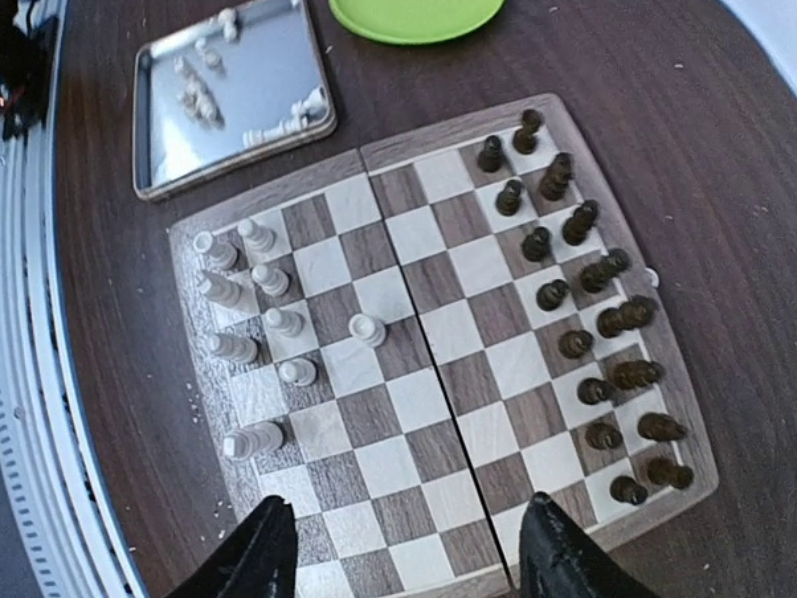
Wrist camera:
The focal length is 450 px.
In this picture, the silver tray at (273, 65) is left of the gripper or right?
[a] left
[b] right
[a] left
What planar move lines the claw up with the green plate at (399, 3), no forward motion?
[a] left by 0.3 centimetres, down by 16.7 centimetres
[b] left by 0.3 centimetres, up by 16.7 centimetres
[b] left by 0.3 centimetres, up by 16.7 centimetres
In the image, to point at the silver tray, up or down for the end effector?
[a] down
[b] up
[b] up
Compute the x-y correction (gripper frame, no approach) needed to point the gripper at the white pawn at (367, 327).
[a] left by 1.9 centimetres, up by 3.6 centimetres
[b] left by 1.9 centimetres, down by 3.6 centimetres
[b] left by 1.9 centimetres, down by 3.6 centimetres
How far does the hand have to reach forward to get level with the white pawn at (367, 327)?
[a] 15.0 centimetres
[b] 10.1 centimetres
[a] 15.0 centimetres
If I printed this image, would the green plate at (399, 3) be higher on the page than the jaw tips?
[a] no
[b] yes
[b] yes
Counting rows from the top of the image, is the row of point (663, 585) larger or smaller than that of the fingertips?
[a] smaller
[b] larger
[b] larger
